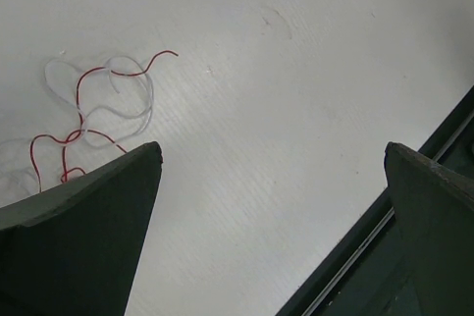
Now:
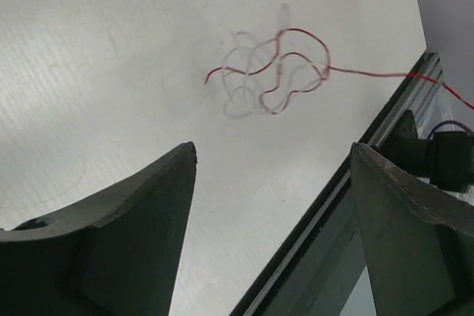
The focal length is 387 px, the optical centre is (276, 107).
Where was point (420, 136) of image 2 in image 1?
out of view
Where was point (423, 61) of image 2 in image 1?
out of view
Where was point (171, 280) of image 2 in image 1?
on the gripper
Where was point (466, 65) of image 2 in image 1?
out of view
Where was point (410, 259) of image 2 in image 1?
on the gripper
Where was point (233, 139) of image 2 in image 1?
[290, 114]
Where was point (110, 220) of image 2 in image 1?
on the gripper
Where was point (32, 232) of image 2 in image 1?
on the gripper
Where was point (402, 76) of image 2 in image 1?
out of view
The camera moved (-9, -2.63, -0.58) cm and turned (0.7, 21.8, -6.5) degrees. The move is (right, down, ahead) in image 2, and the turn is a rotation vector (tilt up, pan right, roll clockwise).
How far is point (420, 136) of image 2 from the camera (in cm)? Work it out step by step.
Same point in image 1: out of view, so can't triangulate
Estimated depth ≈ 73.1 cm
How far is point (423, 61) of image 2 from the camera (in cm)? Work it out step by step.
Same point in image 1: out of view, so can't triangulate
Estimated depth ≈ 79.6 cm
